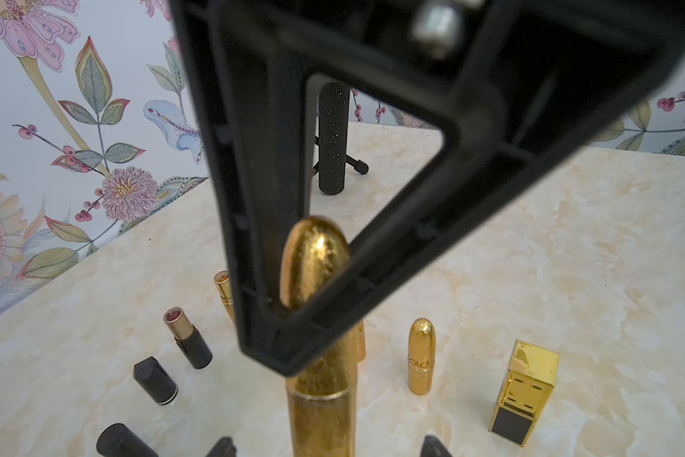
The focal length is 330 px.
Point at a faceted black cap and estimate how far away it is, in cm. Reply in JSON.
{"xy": [154, 380], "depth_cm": 27.7}
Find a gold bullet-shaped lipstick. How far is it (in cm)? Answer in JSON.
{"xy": [421, 341], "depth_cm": 22.6}
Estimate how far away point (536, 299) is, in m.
0.32
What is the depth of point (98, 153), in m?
0.49
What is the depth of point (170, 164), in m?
0.58
